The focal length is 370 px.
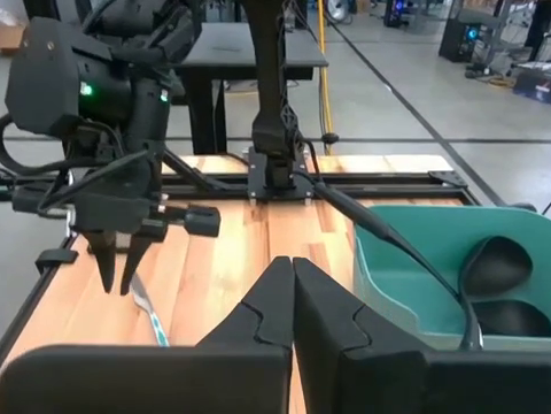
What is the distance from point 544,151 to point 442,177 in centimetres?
277.0

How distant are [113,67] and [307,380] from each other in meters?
0.275

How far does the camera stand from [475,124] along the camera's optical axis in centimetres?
333.7

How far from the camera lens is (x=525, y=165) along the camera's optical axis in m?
2.735

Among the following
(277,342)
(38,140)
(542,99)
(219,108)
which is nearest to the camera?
(277,342)

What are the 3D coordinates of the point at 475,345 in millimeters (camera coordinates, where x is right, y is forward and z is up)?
(191, 359, -132)

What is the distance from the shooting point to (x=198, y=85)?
1.096 m

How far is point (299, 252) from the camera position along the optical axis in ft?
2.026

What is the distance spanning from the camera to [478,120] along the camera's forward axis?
11.191ft

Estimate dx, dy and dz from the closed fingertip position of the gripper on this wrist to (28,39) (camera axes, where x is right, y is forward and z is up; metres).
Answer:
(-0.178, 0.140, 0.135)

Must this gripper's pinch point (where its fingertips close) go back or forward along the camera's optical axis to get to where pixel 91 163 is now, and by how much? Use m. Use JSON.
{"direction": "forward", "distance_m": 0.197}

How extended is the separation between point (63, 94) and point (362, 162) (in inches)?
28.29

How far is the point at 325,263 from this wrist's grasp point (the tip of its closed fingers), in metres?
0.498

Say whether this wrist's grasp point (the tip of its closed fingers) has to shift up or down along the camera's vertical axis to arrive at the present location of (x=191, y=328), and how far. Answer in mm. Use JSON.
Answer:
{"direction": "down", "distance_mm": 142}

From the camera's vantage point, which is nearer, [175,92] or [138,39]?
[138,39]

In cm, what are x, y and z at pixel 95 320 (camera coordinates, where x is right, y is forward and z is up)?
(-24.5, 49.2, -15.4)

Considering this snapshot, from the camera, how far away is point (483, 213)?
1.711 ft

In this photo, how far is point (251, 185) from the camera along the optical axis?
0.736 metres

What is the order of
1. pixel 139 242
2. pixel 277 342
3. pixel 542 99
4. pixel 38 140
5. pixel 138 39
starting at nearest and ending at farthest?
1. pixel 277 342
2. pixel 138 39
3. pixel 139 242
4. pixel 38 140
5. pixel 542 99

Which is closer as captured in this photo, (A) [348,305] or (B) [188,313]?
(A) [348,305]

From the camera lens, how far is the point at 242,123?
123.29 inches

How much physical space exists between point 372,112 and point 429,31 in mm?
3995

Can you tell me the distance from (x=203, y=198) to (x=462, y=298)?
18.73 inches

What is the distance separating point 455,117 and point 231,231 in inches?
133.68

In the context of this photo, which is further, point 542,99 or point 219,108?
point 542,99

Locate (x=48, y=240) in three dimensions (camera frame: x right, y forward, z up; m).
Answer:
(-1.169, 1.853, -0.175)

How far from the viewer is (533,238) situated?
1.707ft
